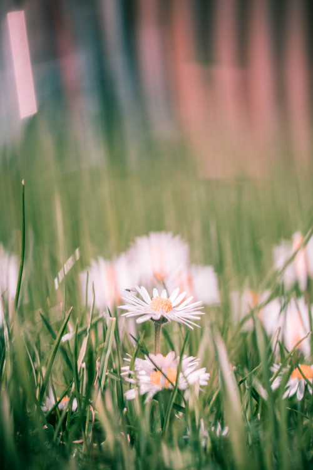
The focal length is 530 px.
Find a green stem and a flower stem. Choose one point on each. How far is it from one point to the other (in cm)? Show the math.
Green stem: pixel (23, 245), depth ≈ 15.4 cm
Flower stem: pixel (157, 336), depth ≈ 14.9 cm
Difference in the image plane ≈ 4.6 cm
Depth difference = 15.4 - 14.9 = 0.5 cm
Distance = √(difference in the image plane² + depth difference²) = √(4.6² + 0.5²) = 4.6 cm
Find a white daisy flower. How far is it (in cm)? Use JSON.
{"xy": [158, 373], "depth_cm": 14.8}
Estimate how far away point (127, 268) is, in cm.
22.6
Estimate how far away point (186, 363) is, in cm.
15.3
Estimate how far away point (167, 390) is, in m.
0.15
